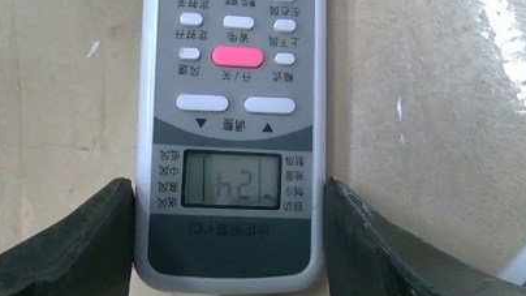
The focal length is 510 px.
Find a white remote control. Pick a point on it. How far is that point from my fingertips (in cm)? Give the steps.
Where the fingertips would meet: at (230, 191), depth: about 14.9 cm
White remote control: at (232, 98), depth: about 14.2 cm
Ahead = object depth - fingertip depth = 14.2 - 14.9 = -0.7 cm
Right of the fingertips: about 0.1 cm
Down from the fingertips: about -2.6 cm
Total distance = sqrt(ahead^2 + right^2 + down^2) = sqrt((-0.7)^2 + 0.1^2 + (-2.6)^2) = 2.7 cm
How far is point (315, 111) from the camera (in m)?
0.145
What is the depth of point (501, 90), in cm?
13.9
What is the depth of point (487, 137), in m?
0.139
